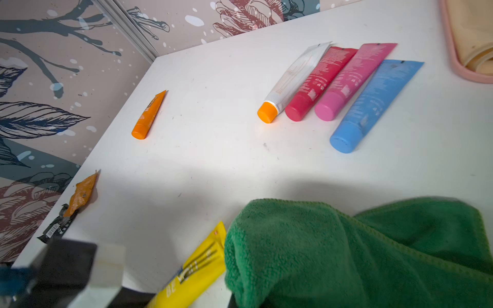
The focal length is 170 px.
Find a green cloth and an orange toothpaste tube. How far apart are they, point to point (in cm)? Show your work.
Green cloth: at (404, 254), depth ≈ 12.4 cm
Orange toothpaste tube: at (146, 119), depth ≈ 41.1 cm
Gap in the image plane ≈ 38.3 cm
Depth gap = 41.1 - 12.4 = 28.7 cm
Straight-line distance = √(gap in the image plane² + depth gap²) = √(38.3² + 28.7²) = 47.9 cm
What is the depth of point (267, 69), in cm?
33.3
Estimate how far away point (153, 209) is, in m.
0.29
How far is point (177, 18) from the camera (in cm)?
52.9
